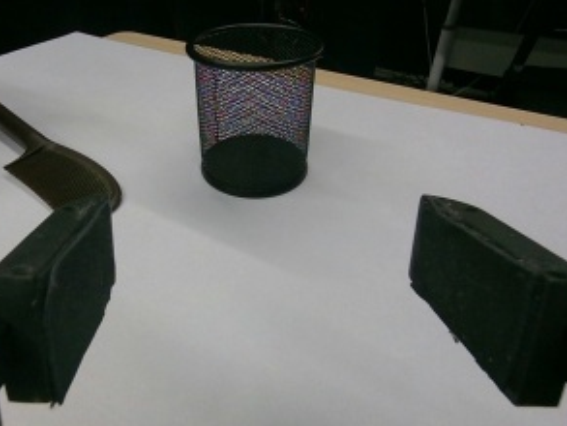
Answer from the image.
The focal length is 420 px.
The cup: how wide? In mm, please.
76
Guess the length of the cup. In mm, please.
127
camera to the spatula distance pls
In mm, please.
325
Which has the lower depth value, the handle at pixel column 2, row 117 or the cup?
cup
